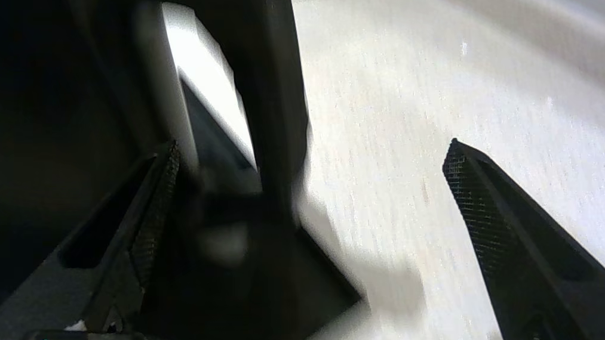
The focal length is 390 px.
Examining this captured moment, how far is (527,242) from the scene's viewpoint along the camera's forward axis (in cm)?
8.2

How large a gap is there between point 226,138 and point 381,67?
18.1 centimetres

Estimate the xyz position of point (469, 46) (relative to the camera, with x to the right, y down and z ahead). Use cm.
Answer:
(17.5, -13.0, 41.3)

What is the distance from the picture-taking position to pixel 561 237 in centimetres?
8.3

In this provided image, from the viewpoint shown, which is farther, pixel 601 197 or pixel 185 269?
pixel 601 197

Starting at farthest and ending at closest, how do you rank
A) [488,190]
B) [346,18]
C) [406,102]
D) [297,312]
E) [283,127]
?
1. [346,18]
2. [406,102]
3. [297,312]
4. [283,127]
5. [488,190]

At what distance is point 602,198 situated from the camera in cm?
29.3

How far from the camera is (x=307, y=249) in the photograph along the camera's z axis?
0.244 metres

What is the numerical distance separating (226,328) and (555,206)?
244mm

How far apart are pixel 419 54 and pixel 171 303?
0.329m

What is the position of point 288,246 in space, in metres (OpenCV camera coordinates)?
(-0.009, 0.048, 0.243)

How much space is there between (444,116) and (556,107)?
0.108m

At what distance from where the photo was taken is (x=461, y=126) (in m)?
0.334

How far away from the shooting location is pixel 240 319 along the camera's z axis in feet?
0.691

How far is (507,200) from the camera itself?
0.310 ft

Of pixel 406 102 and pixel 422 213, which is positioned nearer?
pixel 422 213

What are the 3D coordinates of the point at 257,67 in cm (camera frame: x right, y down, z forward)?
(-1.5, -3.4, 12.5)

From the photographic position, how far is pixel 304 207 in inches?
10.63

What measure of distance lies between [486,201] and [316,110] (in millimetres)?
243

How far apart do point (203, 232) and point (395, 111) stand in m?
0.198

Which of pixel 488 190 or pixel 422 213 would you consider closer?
pixel 488 190

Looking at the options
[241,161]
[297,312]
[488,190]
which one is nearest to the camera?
[488,190]

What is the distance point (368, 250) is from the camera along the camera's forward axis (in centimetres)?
25.3
